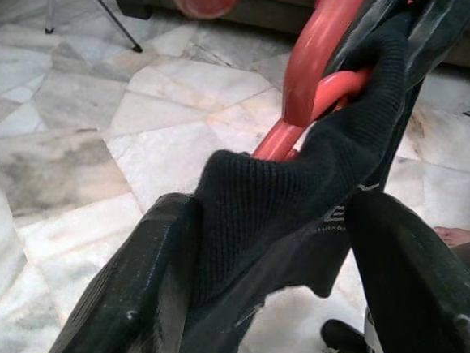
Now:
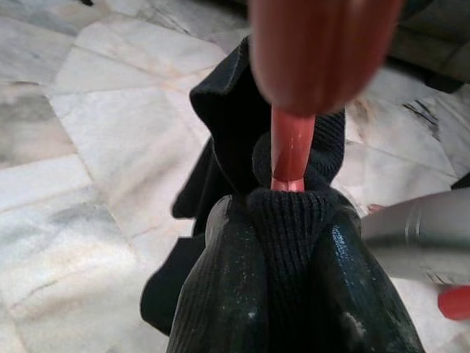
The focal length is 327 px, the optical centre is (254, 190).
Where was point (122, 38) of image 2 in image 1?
[169, 78]
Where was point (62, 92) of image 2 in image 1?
[117, 134]
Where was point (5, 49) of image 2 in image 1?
[70, 102]
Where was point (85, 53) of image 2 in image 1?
[137, 97]
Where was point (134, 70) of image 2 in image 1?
[181, 107]
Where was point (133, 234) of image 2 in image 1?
hidden
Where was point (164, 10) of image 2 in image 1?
[207, 46]
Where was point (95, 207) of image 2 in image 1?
hidden
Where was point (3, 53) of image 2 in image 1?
[69, 105]
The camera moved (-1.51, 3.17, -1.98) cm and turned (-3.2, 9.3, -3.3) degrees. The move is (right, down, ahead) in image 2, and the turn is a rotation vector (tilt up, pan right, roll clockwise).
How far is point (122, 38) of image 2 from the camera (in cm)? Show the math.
Match in image 1: (169, 78)
Lens distortion: small
Without the rotation = (169, 78) rotated by (3.2, -9.3, 3.3) degrees = (115, 43)
Parallax in x = 115 − 122 = -7 px, too small to triangulate
Depth by eye ≈ 115.9 cm
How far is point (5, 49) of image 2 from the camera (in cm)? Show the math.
Match in image 1: (70, 102)
Lens distortion: small
Without the rotation = (70, 102) rotated by (3.2, -9.3, 3.3) degrees = (-5, 57)
Parallax in x = -5 − 5 = -10 px
Pixels from centre = -5 − 254 = -259 px
Depth = (focal length × move right − pixels from centre × move ahead) ÷ parallax = (327 × (-1.51) − (-259) × (-1.98)) ÷ (-10) = (-493.77 − 512.82) ÷ (-10) = -1006.59 ÷ (-10) = 100.7 cm
